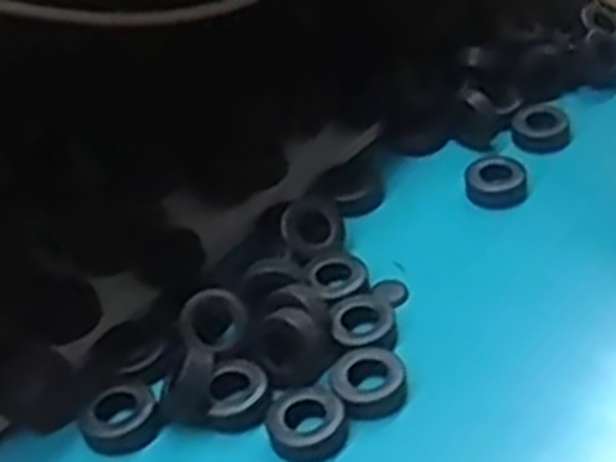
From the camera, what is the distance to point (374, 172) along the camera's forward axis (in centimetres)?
64.7

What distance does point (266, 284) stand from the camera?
540 millimetres

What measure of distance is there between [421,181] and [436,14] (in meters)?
0.125

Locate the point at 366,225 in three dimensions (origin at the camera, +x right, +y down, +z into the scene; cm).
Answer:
(3.5, -0.3, 60.6)

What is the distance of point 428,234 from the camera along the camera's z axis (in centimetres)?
59.9

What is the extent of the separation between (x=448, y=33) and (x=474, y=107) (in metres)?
0.069

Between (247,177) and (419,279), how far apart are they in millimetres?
143

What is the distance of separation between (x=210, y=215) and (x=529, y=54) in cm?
24.5

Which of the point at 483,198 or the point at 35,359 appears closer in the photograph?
the point at 35,359

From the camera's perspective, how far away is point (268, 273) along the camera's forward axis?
53.9cm

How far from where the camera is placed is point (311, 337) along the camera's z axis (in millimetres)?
507

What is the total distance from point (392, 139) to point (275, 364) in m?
0.222

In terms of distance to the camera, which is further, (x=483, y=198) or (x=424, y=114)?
(x=424, y=114)

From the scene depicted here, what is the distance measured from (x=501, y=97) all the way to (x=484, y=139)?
3.6 cm

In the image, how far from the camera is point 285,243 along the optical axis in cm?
57.4

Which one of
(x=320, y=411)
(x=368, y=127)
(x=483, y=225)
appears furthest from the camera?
(x=368, y=127)

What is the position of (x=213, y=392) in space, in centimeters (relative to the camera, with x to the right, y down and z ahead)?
(-4.6, 8.1, 51.1)

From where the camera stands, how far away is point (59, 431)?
1.694 feet

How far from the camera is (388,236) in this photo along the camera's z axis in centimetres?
60.1

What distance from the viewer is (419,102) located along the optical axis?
26.84 inches

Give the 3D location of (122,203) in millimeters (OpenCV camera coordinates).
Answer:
(-110, -16, 634)

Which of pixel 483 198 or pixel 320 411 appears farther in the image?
pixel 483 198

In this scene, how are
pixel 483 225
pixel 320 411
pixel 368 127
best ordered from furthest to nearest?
1. pixel 368 127
2. pixel 483 225
3. pixel 320 411
